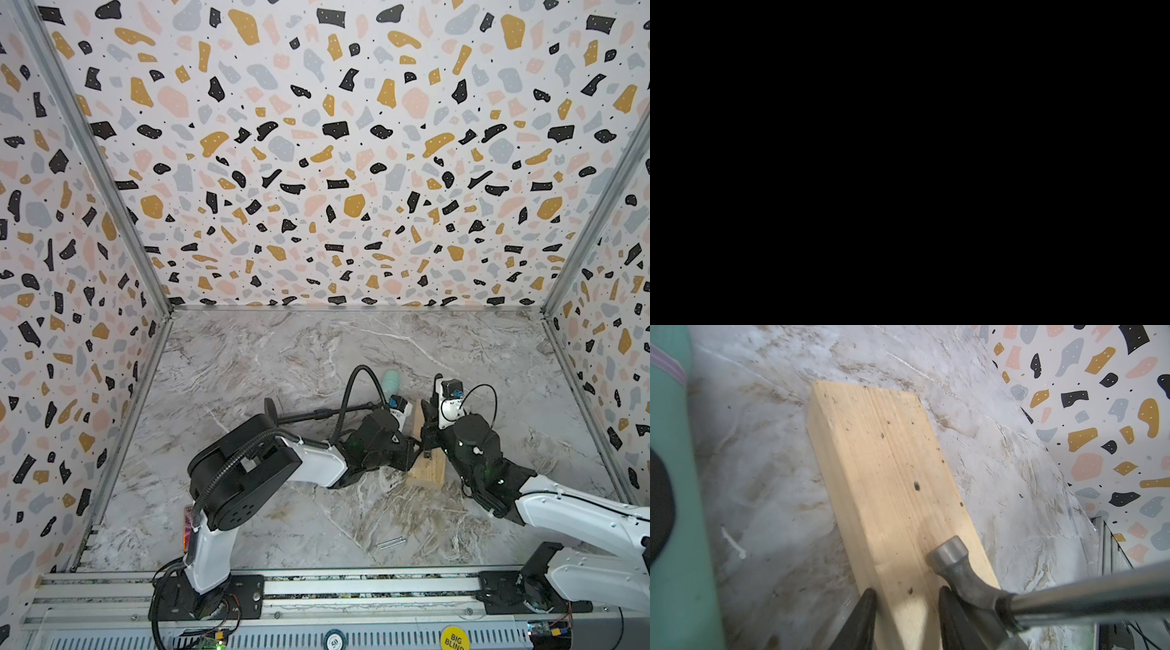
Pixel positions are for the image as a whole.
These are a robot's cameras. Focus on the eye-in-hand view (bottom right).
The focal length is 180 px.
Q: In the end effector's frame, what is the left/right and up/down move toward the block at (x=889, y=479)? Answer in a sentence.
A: The alignment correction needed for the block at (x=889, y=479) in the gripper's frame is 10mm left and 47mm up.
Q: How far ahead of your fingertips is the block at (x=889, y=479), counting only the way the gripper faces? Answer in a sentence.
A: Along the gripper's pointing direction, the block at (x=889, y=479) lies ahead of the fingertips by 35mm.
